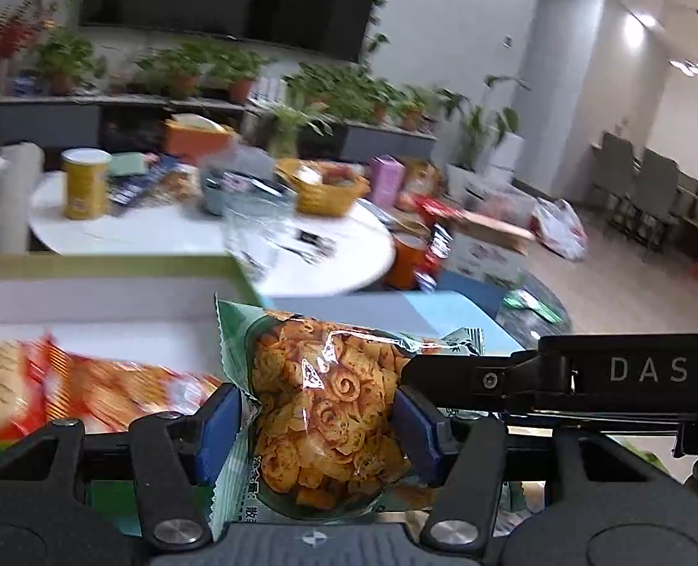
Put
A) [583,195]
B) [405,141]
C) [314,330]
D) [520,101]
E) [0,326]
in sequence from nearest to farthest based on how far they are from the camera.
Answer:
1. [314,330]
2. [0,326]
3. [405,141]
4. [520,101]
5. [583,195]

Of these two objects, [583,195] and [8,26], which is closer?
[8,26]

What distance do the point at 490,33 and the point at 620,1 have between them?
1936mm

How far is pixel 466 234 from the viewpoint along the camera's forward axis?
80.7 cm

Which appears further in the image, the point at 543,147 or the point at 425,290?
the point at 543,147

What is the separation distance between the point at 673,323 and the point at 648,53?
3.371 meters

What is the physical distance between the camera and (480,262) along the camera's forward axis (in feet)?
2.674

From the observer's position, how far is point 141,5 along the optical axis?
5.920 feet

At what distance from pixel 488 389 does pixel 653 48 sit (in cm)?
560.0

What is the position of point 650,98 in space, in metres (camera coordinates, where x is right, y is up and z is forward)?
(3.389, 2.029, 4.182)

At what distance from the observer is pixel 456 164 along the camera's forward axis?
3.136 meters

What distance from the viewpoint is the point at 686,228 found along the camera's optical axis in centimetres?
410.9

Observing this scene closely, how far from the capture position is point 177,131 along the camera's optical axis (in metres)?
1.075

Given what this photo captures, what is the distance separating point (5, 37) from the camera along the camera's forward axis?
1472mm

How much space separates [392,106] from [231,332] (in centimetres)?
268.2

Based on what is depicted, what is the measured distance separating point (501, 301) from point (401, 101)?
6.890ft

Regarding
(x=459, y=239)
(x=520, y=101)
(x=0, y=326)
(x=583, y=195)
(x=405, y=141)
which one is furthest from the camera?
(x=583, y=195)

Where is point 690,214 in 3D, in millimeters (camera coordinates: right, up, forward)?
(3685, 734, 4072)

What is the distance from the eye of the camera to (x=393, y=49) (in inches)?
102.43

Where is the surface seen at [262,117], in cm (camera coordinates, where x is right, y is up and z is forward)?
(-22.7, 44.5, 120.0)

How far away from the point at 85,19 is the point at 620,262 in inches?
143.48

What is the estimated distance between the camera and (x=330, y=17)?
2305 millimetres

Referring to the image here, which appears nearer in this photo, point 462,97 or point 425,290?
point 425,290
